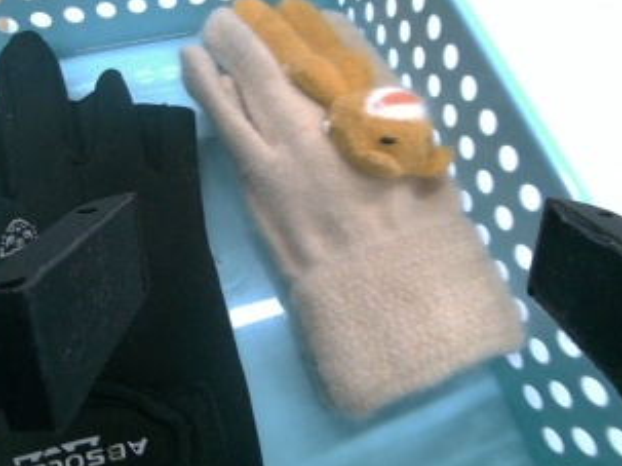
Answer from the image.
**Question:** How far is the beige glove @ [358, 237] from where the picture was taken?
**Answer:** 15.9 cm

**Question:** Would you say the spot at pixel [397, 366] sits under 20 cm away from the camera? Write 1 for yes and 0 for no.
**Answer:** 1

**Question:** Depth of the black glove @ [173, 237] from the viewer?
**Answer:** 16.5 cm

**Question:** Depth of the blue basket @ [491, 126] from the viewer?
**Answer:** 15.3 cm

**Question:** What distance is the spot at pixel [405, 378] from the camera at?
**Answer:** 14.5 cm

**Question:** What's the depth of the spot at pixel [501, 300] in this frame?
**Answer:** 15.5 cm

